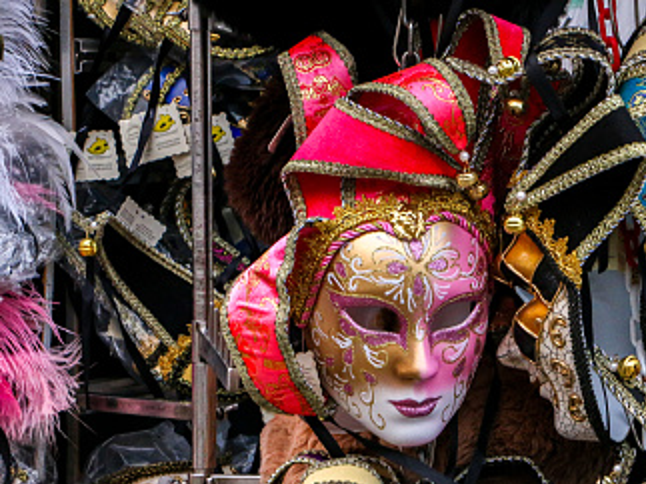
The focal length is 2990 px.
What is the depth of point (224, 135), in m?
2.975
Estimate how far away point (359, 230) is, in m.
2.448
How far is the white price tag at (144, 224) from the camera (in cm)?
293.8
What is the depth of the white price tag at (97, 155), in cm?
292.2
